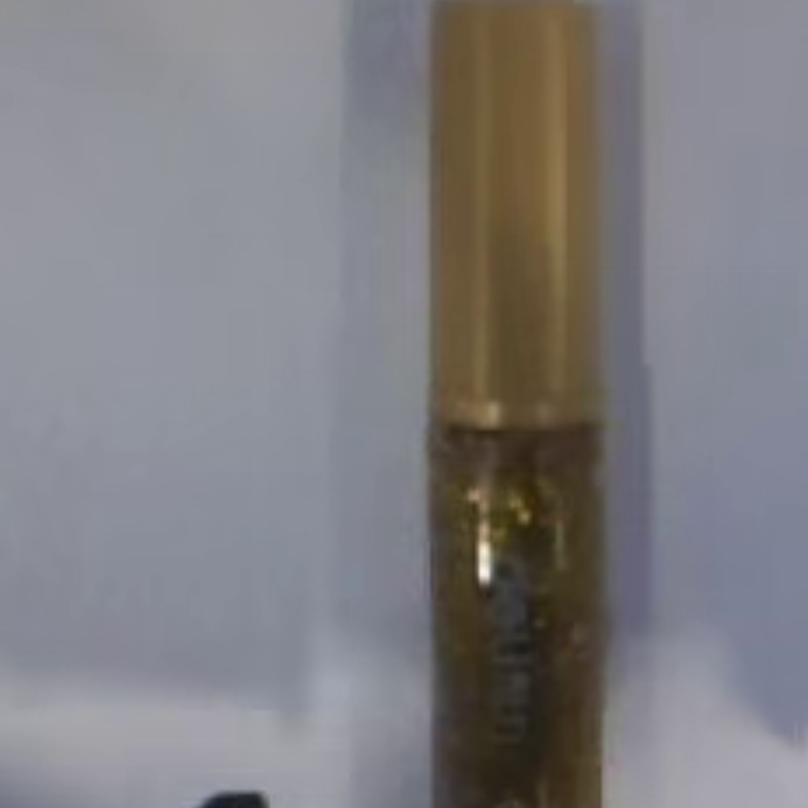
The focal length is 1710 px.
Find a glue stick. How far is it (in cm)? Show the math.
Position in the image: (512, 683)
Edge pixels: (435, 685), (603, 685)
Apparent size = 603 - 435 = 168 px
Real size ≈ 1.4 cm
Depth = focal length * real size / apparent size = 1710 * 1.4 / 168 = 14.2 cm
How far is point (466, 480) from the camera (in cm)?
13.3
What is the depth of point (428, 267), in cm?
14.0
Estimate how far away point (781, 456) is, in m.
0.141
